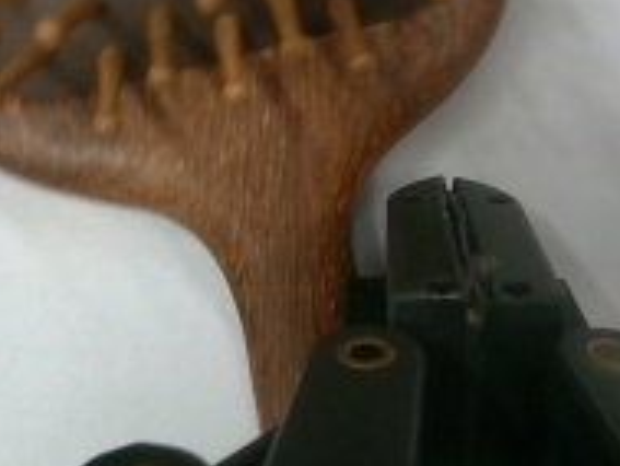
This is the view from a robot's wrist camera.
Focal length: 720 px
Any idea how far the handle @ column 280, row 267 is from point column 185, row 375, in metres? Around 0.031 metres, point to point.
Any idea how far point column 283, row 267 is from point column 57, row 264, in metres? Around 0.041 metres, point to point.
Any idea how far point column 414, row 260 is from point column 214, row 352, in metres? Around 0.043 metres, point to point.
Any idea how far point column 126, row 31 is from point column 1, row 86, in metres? Around 0.016 metres, point to point.
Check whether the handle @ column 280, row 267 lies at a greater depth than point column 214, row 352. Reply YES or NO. NO
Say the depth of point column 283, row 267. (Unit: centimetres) 8.8 centimetres from the camera.
